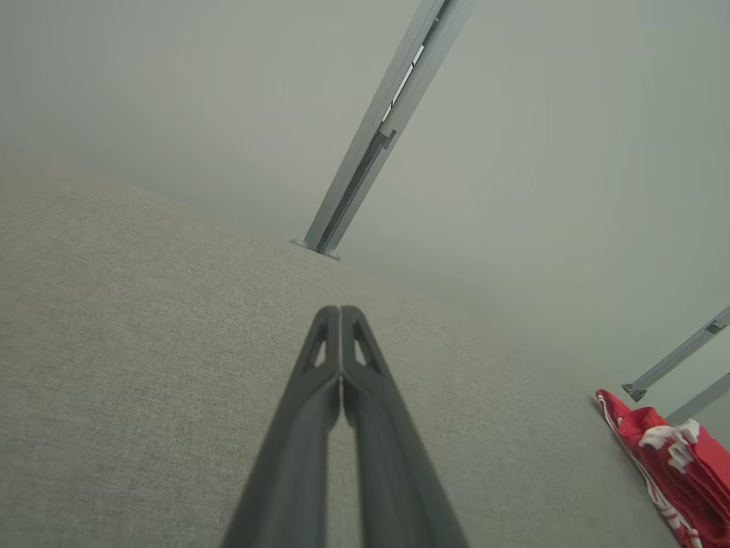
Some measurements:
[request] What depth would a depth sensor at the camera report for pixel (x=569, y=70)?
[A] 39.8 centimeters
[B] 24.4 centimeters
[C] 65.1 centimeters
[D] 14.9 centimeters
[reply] C
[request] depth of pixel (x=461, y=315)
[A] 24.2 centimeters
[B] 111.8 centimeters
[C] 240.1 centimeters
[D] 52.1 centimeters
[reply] D
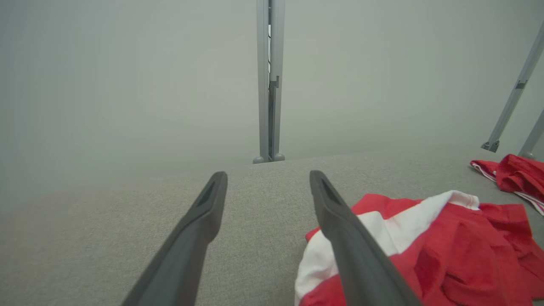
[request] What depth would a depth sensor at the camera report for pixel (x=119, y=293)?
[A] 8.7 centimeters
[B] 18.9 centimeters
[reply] B
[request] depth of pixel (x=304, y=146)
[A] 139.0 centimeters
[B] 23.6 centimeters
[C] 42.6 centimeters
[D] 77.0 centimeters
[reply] D
